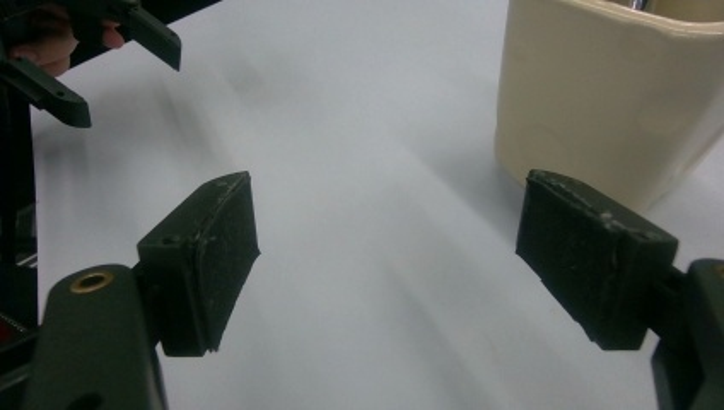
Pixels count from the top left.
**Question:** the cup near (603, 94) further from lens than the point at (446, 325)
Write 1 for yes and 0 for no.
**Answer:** 0

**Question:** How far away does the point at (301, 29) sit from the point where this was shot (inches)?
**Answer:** Roughly 14.5 in

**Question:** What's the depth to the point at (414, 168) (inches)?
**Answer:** Roughly 9.2 in

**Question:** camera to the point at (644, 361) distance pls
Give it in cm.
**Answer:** Roughly 14.9 cm

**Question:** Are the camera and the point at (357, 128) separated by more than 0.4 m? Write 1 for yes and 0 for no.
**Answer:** 0

